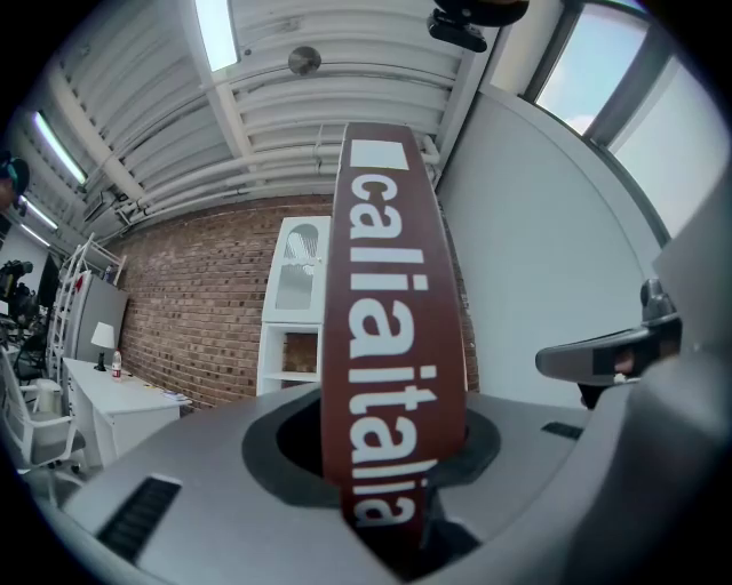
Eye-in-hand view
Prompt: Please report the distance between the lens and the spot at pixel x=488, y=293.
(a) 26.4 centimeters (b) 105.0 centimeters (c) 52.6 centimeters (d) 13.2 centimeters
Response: (b)

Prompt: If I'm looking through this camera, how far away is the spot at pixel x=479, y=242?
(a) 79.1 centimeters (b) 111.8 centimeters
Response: (b)

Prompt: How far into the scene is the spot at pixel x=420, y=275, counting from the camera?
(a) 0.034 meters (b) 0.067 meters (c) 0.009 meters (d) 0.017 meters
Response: (b)

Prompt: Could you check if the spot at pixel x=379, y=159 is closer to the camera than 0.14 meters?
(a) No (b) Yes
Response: (b)

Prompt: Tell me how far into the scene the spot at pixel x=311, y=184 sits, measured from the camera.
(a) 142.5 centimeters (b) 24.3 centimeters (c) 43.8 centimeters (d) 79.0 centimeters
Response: (a)

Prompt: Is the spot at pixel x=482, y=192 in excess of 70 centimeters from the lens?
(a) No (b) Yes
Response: (b)

